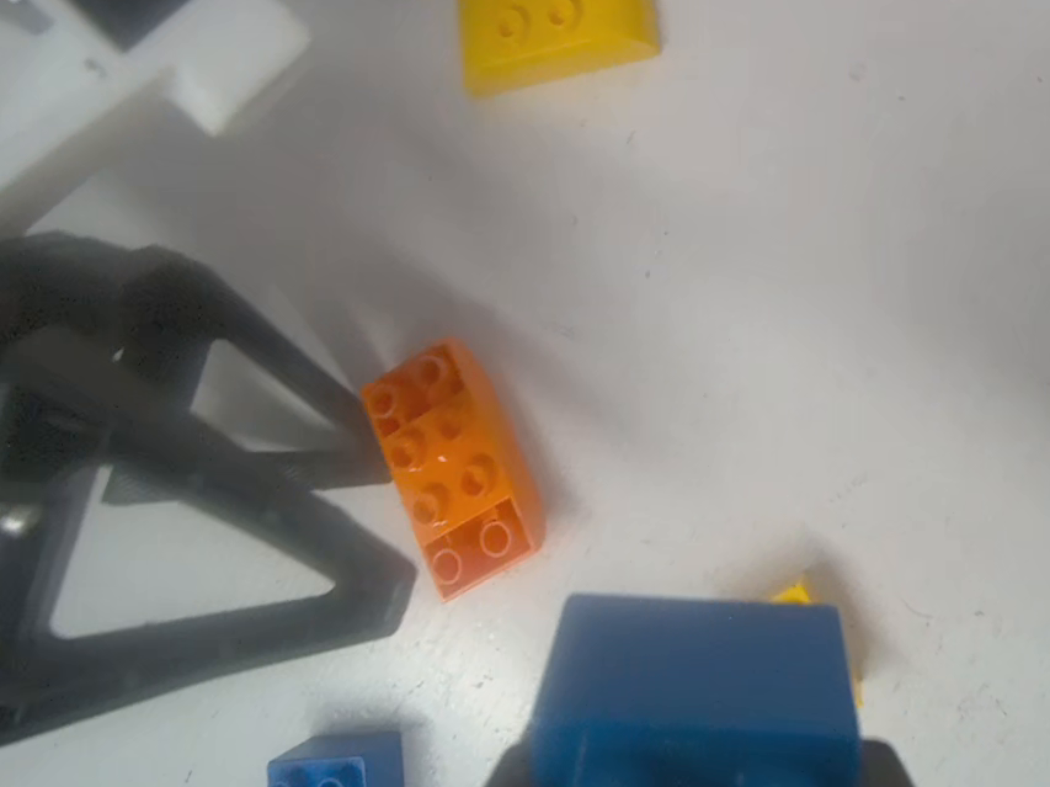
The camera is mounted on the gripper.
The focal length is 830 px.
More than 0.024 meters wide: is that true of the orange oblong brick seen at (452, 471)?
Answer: Yes
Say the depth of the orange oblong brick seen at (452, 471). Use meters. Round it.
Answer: Depth: 0.23 meters.
